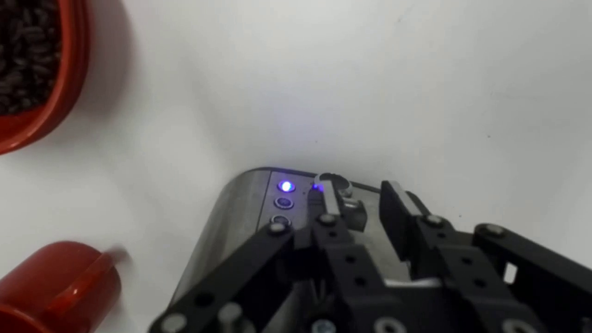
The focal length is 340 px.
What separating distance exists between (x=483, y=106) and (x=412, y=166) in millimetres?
60

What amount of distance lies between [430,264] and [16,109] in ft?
0.82

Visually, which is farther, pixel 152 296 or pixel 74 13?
pixel 152 296

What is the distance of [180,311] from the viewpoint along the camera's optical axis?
84 millimetres

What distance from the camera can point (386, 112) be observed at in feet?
0.76

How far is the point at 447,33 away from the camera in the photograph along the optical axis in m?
0.21

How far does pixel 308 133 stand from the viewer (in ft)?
0.78

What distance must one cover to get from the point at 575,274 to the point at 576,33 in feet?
0.58

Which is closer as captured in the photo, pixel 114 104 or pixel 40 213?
pixel 114 104

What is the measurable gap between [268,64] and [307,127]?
5.0 cm

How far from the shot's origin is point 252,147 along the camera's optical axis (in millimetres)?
246

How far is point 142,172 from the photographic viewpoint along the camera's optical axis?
0.849 ft

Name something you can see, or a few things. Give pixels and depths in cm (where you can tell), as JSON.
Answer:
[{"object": "lit blue button", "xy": [286, 186], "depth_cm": 21.6}, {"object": "round knob", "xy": [337, 182]}, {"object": "press handle", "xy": [354, 216], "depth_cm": 16.6}]

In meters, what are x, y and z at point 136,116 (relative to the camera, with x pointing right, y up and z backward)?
(-0.115, 0.036, -0.243)

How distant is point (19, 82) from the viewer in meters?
0.20

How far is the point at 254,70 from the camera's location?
0.23 m

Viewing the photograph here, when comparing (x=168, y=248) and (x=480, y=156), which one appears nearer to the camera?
(x=480, y=156)

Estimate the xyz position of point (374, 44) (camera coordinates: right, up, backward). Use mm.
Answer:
(49, 78, -215)
